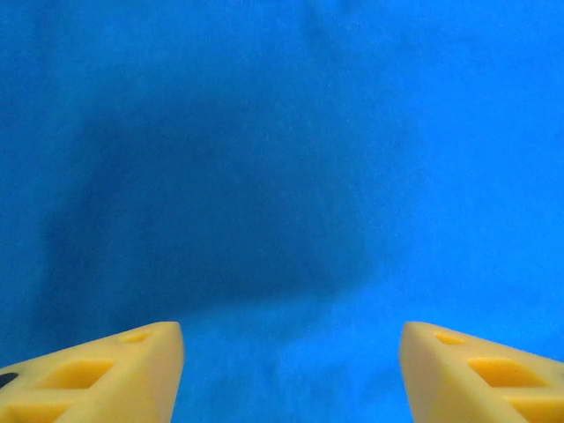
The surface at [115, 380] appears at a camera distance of six centimetres.
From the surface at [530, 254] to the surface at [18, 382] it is seventeen centimetres.
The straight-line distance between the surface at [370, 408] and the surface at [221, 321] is seven centimetres.
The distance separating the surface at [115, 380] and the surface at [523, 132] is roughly fifteen centimetres.
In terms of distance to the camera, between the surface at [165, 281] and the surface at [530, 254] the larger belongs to the surface at [530, 254].
